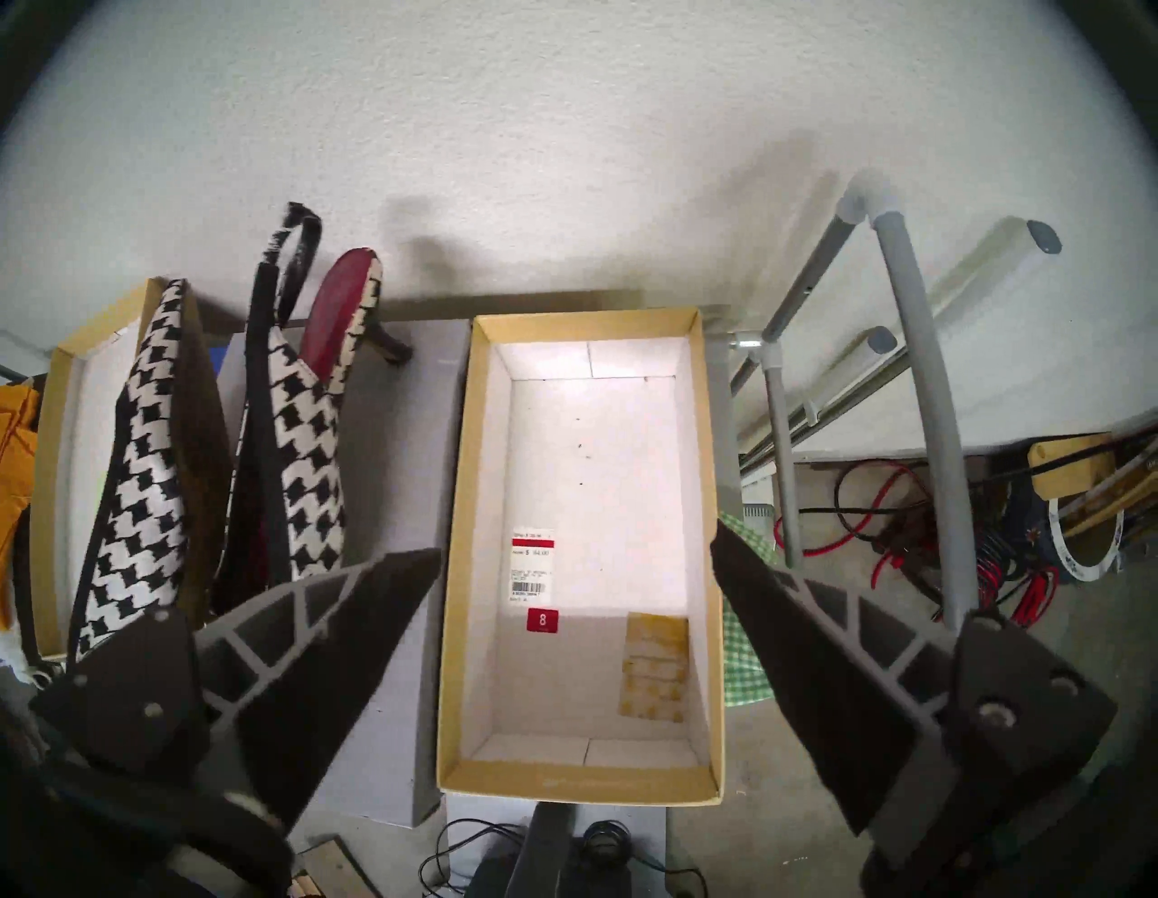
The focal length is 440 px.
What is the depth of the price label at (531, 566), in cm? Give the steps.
Real size ≈ 5.6 cm
Edge pixels: (529, 605), (534, 528)
Size in the image = √((534 − 529)² + (605 − 528)²) = 77 px
Depth = focal length × real size ÷ size in the image = 440 × 5.6 ÷ 77 = 32.0 cm
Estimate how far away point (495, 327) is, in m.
0.283
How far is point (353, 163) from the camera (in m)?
0.221
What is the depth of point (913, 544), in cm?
99.4
